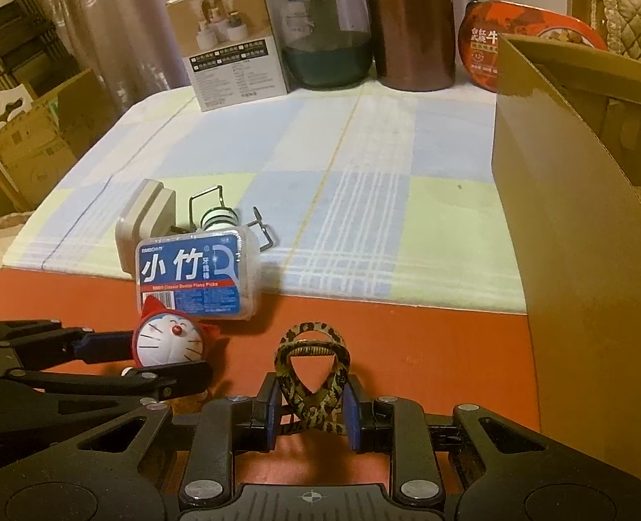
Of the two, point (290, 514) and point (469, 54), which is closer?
point (290, 514)

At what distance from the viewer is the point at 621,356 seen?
8.4 centimetres

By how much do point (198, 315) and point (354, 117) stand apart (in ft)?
0.964

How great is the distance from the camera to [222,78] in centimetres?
46.1

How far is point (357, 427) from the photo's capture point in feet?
0.319

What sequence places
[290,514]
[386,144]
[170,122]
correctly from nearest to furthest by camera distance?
[290,514] < [386,144] < [170,122]

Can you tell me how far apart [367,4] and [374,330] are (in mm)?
423

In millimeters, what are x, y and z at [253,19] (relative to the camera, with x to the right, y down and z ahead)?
(-82, -313, 398)

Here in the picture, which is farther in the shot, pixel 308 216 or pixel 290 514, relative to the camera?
pixel 308 216

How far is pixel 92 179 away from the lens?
43.5 cm

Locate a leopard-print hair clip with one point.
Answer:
(312,372)

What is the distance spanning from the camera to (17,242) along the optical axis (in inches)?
14.92

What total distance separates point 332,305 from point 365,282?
0.087 feet

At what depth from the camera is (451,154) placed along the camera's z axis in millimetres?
326

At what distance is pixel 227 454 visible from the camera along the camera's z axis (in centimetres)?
6.6

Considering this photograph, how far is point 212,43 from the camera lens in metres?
0.419

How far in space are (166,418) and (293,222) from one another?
22.3 centimetres

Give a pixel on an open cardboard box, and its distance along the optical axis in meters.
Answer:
[583,274], 0.120 meters

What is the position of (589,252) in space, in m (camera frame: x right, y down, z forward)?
(0.102, -0.006, 0.113)
